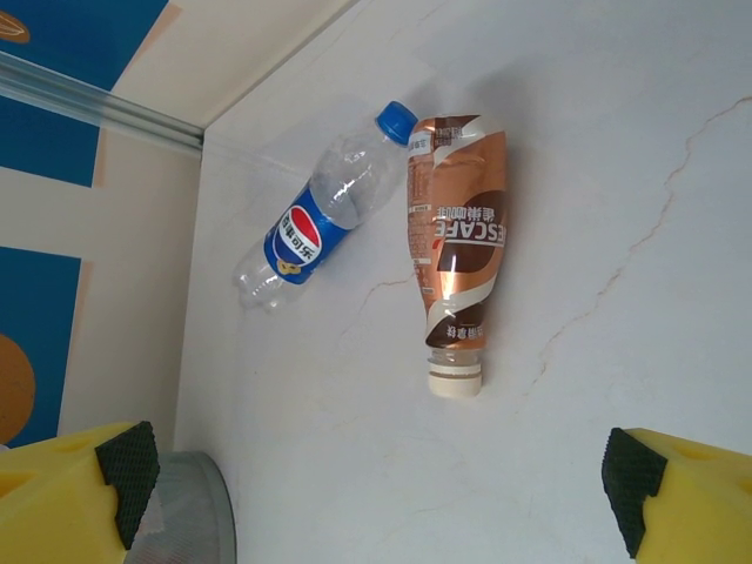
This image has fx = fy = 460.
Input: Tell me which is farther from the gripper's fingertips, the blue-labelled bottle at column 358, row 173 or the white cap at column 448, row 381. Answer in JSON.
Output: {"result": "blue-labelled bottle"}
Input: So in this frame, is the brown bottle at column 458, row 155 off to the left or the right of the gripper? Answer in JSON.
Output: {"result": "right"}
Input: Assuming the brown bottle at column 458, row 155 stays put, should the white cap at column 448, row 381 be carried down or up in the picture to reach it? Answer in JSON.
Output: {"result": "up"}
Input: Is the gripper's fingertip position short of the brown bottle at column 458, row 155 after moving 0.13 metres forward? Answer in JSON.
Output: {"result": true}
